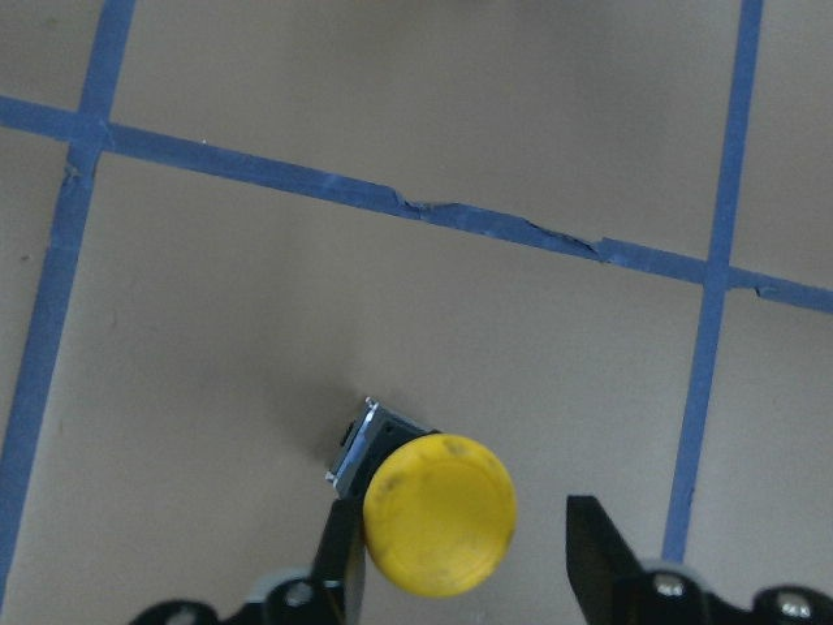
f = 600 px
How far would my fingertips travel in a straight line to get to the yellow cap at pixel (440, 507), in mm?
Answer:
26
